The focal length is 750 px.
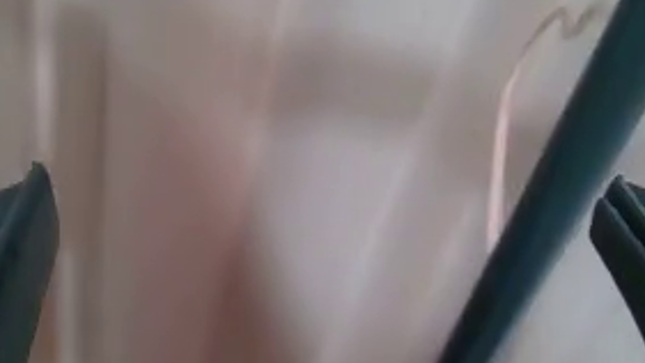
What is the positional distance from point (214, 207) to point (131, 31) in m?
0.173

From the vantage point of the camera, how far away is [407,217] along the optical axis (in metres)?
0.637

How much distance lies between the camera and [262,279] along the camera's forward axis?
2.305 ft

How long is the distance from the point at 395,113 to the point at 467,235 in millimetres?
138

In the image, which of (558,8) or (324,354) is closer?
(558,8)

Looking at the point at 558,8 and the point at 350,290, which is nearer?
the point at 558,8

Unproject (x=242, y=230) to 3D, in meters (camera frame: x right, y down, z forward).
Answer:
(-0.072, 0.046, 0.666)

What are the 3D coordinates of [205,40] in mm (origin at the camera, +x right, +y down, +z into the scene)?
(-86, -103, 549)

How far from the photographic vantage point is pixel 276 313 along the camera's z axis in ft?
2.401

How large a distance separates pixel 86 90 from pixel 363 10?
0.758 feet

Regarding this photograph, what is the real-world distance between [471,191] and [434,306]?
143 millimetres

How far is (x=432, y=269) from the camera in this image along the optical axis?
67.1 centimetres

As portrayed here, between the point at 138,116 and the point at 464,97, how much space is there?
257mm

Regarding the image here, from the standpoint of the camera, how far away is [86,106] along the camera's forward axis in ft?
1.957

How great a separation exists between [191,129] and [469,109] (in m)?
0.219

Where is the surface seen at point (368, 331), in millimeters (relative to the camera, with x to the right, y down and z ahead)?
(46, 151, 736)

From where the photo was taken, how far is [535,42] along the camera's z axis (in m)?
0.519

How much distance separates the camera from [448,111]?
22.24 inches

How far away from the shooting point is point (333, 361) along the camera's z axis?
0.770m

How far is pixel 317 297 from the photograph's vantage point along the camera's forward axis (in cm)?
71.1
